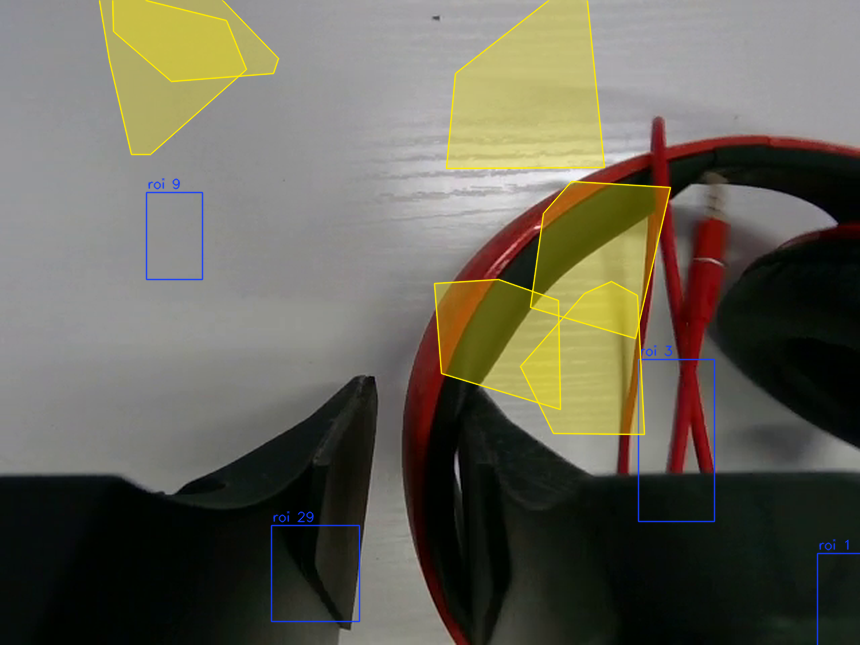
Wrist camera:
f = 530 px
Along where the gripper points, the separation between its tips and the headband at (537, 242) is 0.7 inches.
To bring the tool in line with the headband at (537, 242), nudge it right.
